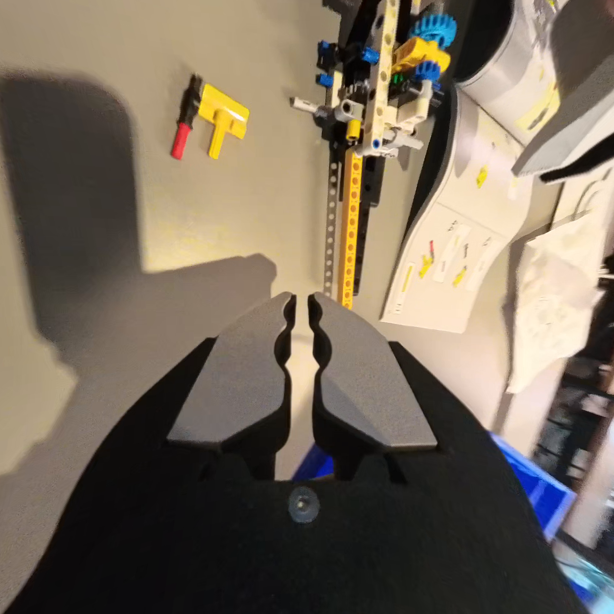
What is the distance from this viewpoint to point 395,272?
0.24m

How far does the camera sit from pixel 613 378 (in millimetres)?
1162

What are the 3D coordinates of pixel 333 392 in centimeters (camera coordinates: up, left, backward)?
(-2.4, -0.7, -7.6)

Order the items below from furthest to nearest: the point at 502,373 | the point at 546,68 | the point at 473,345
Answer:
1. the point at 502,373
2. the point at 473,345
3. the point at 546,68

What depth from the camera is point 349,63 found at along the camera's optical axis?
162mm

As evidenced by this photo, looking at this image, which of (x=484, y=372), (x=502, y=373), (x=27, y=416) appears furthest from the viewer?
(x=502, y=373)

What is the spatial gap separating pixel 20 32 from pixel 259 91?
10.0 cm

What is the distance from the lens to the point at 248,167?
0.536 ft

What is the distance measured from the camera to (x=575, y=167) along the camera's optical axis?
0.15 meters

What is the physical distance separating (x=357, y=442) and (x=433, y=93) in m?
0.17

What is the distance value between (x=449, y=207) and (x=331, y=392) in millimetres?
216

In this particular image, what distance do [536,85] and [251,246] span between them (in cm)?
24.4

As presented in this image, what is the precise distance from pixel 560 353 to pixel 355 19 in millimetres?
499

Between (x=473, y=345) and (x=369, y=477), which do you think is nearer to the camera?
(x=369, y=477)

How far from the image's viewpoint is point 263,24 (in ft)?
0.49

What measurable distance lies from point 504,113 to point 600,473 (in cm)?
191.7

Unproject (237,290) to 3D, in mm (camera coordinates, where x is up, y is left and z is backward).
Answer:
(10, 45, -177)

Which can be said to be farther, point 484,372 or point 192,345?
point 484,372

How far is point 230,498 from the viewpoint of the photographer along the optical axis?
1.94 inches

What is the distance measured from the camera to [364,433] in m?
0.07

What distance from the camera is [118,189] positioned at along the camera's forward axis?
137 mm

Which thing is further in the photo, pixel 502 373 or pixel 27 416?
pixel 502 373

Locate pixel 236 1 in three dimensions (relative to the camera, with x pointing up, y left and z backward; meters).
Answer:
(0.155, 0.036, -0.143)
